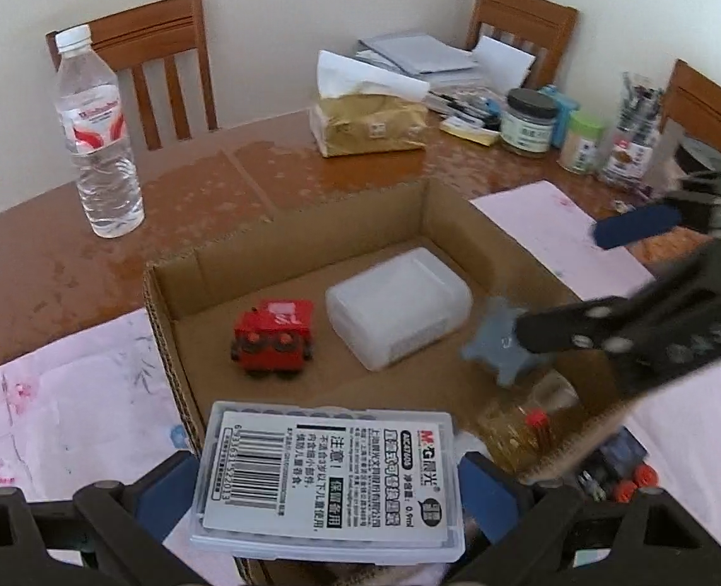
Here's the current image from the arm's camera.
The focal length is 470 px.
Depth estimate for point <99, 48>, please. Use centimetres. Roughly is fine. About 87 centimetres
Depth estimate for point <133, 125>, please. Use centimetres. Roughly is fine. About 105 centimetres
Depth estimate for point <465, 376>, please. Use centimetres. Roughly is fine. About 31 centimetres
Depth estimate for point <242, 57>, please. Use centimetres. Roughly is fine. About 115 centimetres
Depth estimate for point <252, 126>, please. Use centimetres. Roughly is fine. About 62 centimetres
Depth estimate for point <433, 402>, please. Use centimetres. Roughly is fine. About 30 centimetres
